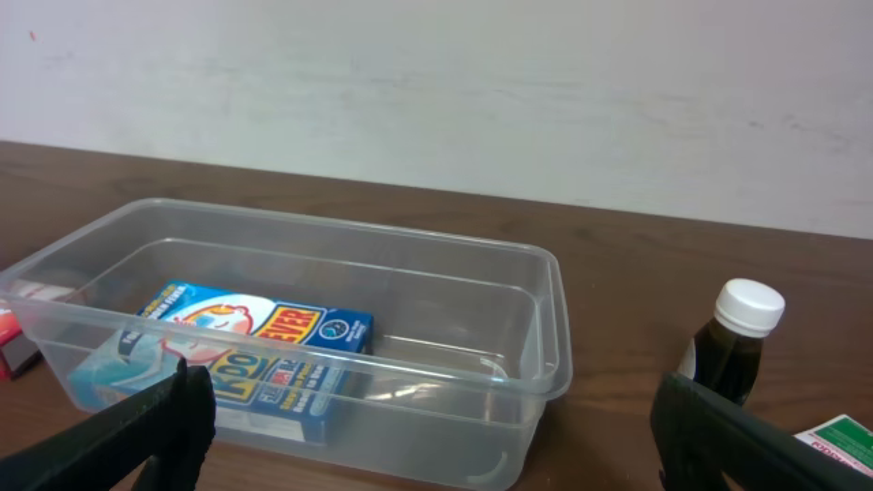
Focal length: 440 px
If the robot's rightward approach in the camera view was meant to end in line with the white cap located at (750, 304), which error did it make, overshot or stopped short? stopped short
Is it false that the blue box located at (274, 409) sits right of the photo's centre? yes
